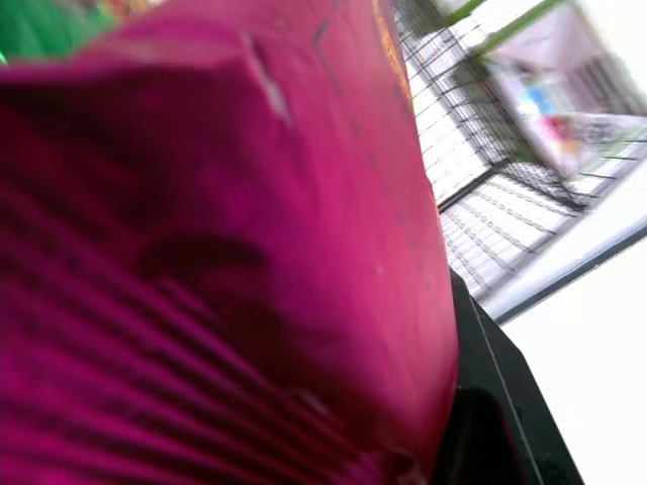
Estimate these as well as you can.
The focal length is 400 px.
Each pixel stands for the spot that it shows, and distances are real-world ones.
**Measure the straight-line distance from the spot at pixel x=284, y=212 to the spot at pixel x=133, y=179.**
About 2.0 centimetres

**Quick one: depth of the bag at x=222, y=254?**
About 4.9 centimetres

**How far back from the lens is the spot at pixel x=183, y=406?**
About 5.0 centimetres

**From where this photo was taken, how far away is the spot at pixel x=111, y=68?**
About 4.3 centimetres

**how about the spot at pixel x=189, y=286, is it farther than 2 centimetres from the camera
(Y/N)**
Y

